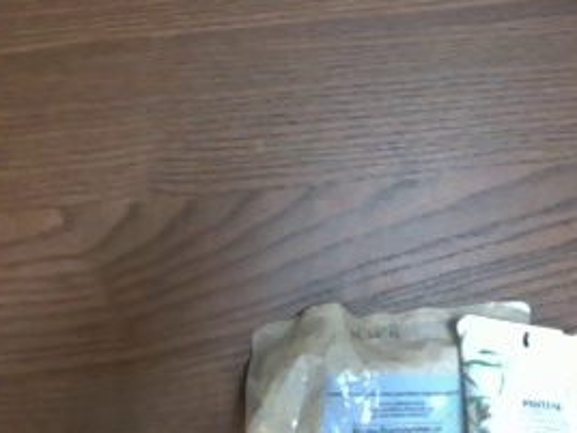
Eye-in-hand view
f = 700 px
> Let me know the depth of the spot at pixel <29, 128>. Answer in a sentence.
From where the picture was taken, the spot at pixel <29, 128> is about 14.7 in away.
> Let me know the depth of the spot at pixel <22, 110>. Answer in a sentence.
From where the picture was taken, the spot at pixel <22, 110> is about 14.8 in away.
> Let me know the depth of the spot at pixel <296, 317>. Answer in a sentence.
From where the picture was taken, the spot at pixel <296, 317> is about 14.3 in away.
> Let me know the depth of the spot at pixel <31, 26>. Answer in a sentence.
From where the picture was taken, the spot at pixel <31, 26> is about 15.0 in away.
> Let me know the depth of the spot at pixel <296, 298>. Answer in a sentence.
From where the picture was taken, the spot at pixel <296, 298> is about 14.4 in away.
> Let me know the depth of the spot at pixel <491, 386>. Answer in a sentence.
From where the picture was taken, the spot at pixel <491, 386> is about 12.9 in away.
